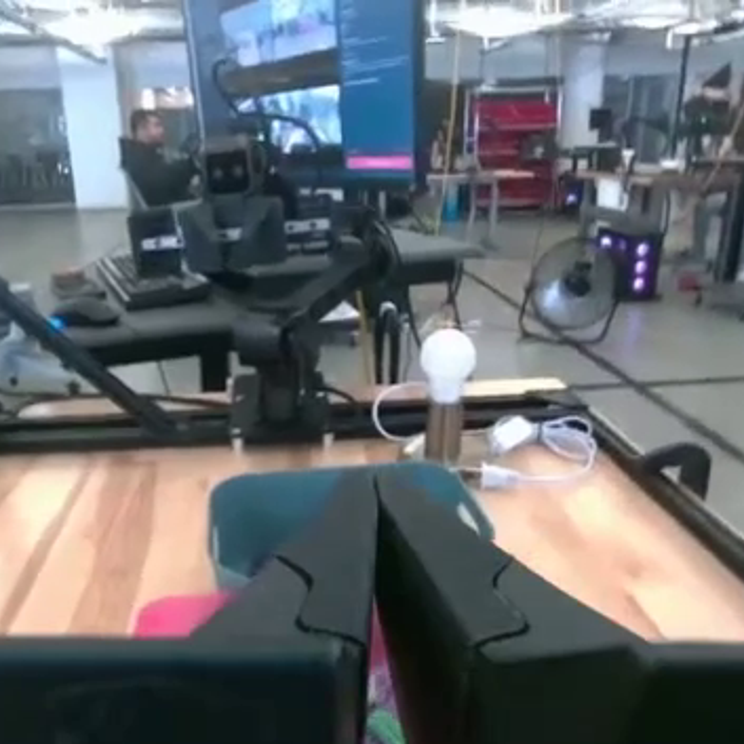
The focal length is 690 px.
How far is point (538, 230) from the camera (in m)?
4.529
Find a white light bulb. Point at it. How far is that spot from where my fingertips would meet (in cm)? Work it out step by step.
Where the fingertips would meet: pixel (375, 497), depth ≈ 10.9 cm
White light bulb: pixel (445, 348), depth ≈ 68.9 cm
Ahead = object depth - fingertip depth = 68.9 - 10.9 = 58.0 cm
Right of the fingertips ≈ 12.6 cm
Down from the fingertips ≈ -5.0 cm
Total distance = sqrt(ahead^2 + right^2 + down^2) = sqrt(58.0^2 + 12.6^2 + (-5.0)^2) = 59.6 cm
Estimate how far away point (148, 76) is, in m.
4.045
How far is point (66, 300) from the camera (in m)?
1.095
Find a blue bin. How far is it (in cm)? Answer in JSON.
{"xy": [262, 504], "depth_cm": 55.8}
